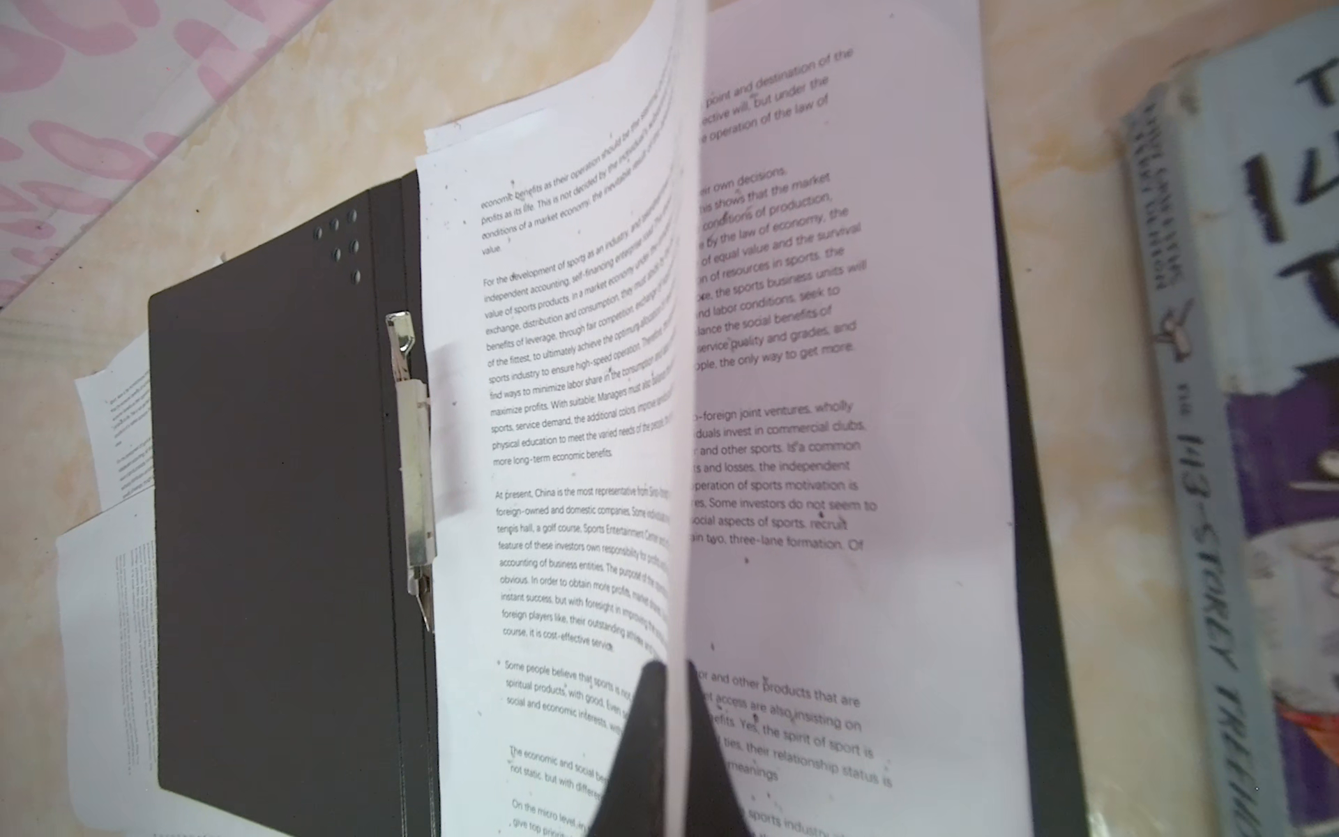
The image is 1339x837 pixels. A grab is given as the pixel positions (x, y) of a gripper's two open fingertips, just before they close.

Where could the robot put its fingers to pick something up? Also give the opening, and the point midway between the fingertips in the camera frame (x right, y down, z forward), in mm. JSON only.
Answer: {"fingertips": [[455, 576], [458, 368]], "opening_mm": 82, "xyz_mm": [-88, 21, 198]}

